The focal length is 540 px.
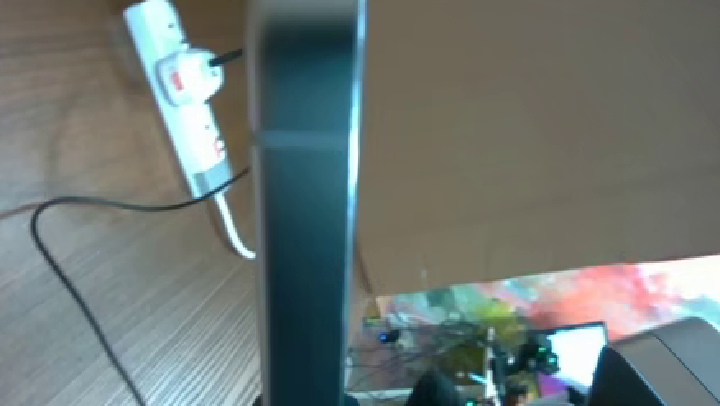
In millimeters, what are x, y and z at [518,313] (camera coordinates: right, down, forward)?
(776, 547, 2691)

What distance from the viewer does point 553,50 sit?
81.3 centimetres

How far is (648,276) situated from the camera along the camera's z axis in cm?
253.2

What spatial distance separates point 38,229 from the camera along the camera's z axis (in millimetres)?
372

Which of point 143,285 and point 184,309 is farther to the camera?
point 184,309

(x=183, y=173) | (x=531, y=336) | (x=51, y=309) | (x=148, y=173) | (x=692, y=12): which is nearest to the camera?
(x=51, y=309)

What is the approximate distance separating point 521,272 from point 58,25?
0.809 m

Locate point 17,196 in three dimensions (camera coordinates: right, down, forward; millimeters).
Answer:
(-247, -5, 361)

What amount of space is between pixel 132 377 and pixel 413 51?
63.2 centimetres

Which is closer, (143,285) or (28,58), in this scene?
(28,58)

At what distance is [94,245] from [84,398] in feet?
0.398

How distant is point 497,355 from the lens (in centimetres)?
244.2

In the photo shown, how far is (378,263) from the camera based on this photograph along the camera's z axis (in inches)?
40.55

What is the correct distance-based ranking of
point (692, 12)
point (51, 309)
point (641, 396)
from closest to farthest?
point (641, 396) → point (51, 309) → point (692, 12)

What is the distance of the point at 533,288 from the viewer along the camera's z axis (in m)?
2.634

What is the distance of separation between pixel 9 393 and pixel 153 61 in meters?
0.327

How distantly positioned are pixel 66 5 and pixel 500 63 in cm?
60.6

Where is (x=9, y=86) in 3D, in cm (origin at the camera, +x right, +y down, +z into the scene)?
(-25.8, -8.6, 37.1)

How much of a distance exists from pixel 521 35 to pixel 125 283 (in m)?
0.652

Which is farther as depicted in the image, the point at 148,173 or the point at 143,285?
the point at 148,173

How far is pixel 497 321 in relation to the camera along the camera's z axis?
8.848 feet

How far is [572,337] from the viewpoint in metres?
2.543

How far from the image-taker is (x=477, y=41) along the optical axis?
32.55 inches
